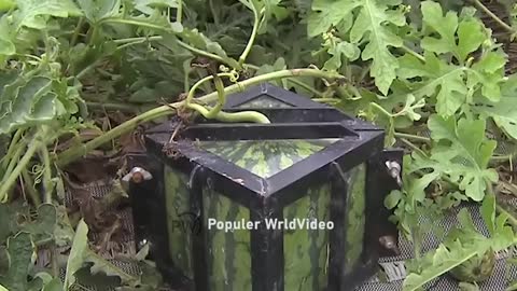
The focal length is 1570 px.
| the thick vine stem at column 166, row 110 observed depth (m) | 1.59 |
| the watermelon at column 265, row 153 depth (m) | 1.47 |
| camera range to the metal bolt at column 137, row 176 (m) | 1.52 |
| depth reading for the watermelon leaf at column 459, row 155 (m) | 1.57 |
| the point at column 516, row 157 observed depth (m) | 1.79 |
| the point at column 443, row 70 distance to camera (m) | 1.67 |
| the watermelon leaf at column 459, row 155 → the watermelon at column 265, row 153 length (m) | 0.22 |
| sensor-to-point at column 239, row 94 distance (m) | 1.57 |
